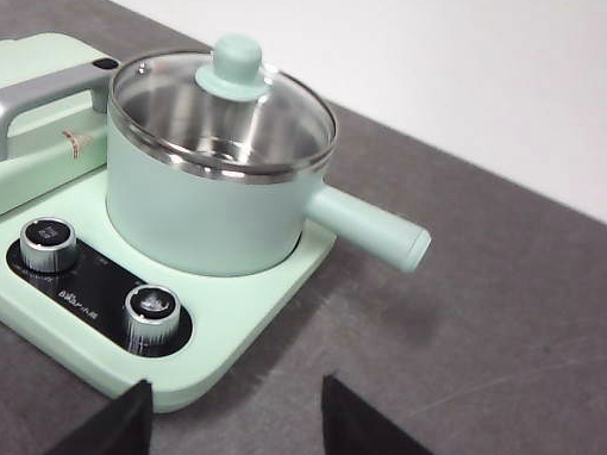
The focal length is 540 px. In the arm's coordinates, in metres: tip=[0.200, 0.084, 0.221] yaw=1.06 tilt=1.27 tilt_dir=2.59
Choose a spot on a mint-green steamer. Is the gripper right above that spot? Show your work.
Mint-green steamer: pixel (204, 211)
Spot straight below the gripper: below the image
Error right in the image ≈ -0.009 m
Error up in the image ≈ 0.204 m
Image right, in the arm's axes = (cos(yaw), sin(yaw)) = (cos(1.06), sin(1.06)) = (0.489, 0.872)
Image up, in the arm's axes = (-sin(yaw), cos(yaw)) = (-0.872, 0.489)
Move = error right × image right + error up × image up = -0.009 × (0.489, 0.872) + 0.204 × (-0.872, 0.489) = (-0.182, 0.092) m
Target = tip + move = (0.200, 0.084) + (-0.182, 0.092) = (0.018, 0.176) m
Length of the move = √((-0.182)² + 0.092²) = 0.204 m
Lined up (within 0.02 m)? 0.204 ≥ 0.02, so no
